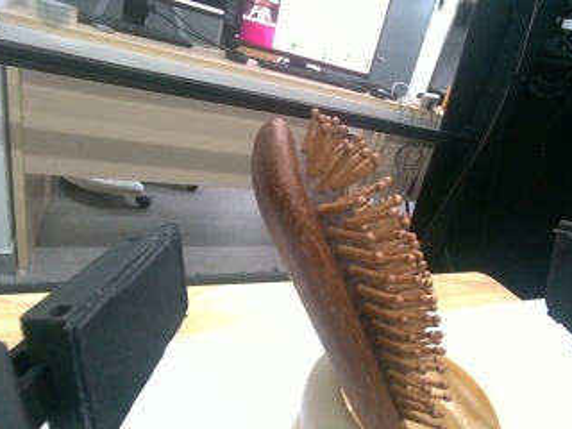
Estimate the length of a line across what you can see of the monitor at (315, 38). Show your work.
Actual size ≈ 61.7 cm
Edge pixels: (235, 38), (379, 38)
Size in pixels = 379 - 235 = 144 px
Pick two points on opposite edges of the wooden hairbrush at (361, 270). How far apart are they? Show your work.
Actual size ≈ 3.7 cm
Edge pixels: (301, 298), (417, 246)
Size in pixels = √((417 - 301)² + (298 - 246)²) = 127 px
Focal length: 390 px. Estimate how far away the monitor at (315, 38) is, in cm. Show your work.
Distance = focal length · actual size / size in pixels = 390 · 61.7 / 144 = 167.1 cm
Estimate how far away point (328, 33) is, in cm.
160.6
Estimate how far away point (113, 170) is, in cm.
122.1
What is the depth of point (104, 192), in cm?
168.4
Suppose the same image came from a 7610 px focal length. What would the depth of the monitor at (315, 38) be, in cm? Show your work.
Distance = focal length · actual size / size in pixels = 7610 · 61.7 / 144 = 3260.7 cm
